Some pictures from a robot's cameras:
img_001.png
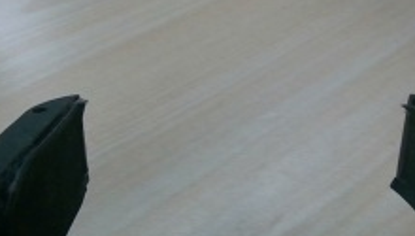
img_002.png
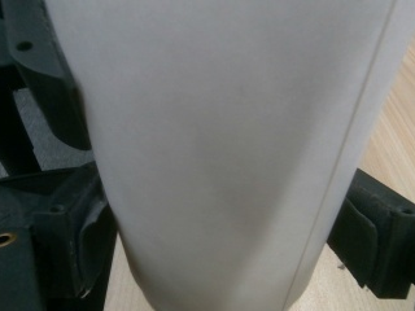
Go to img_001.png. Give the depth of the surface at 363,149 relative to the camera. 15.3 centimetres
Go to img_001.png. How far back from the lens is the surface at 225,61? 18.4 centimetres
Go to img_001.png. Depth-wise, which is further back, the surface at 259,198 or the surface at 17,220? the surface at 259,198
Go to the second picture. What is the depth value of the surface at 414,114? 24.8 centimetres
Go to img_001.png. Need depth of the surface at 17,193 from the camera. 6.7 centimetres
